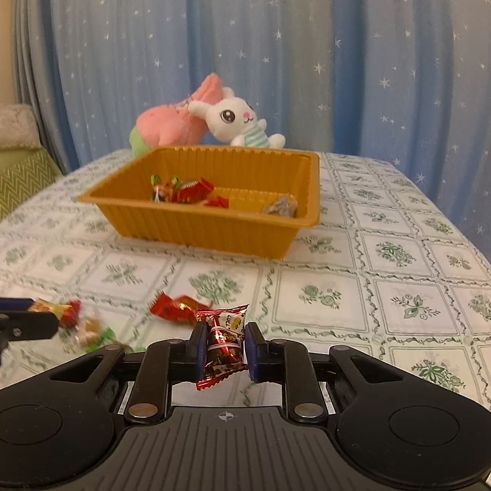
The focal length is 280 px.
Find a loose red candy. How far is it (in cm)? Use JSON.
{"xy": [179, 308], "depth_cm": 21.8}
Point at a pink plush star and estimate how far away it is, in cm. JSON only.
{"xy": [169, 124], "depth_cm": 46.8}
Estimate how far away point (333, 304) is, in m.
0.236
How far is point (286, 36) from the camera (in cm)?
57.7
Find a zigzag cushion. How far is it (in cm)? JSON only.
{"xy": [11, 185], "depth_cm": 92.6}
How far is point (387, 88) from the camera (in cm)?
54.5
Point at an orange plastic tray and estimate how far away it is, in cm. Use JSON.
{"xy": [211, 230], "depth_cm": 28.5}
